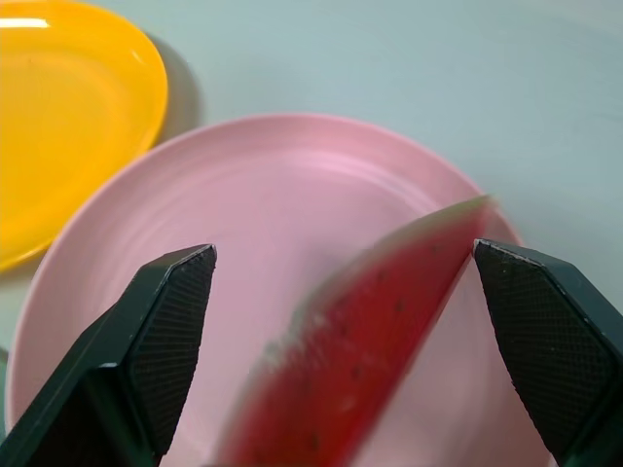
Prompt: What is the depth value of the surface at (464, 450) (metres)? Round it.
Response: 0.14 m.

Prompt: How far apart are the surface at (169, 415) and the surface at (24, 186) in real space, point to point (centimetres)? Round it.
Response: 19 cm.

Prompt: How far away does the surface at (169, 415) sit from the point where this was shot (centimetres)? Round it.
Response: 7 cm.

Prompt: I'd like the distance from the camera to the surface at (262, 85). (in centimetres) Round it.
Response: 24 cm.

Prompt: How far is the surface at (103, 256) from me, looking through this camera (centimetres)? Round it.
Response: 17 cm.

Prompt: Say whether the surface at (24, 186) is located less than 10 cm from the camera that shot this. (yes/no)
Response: No.

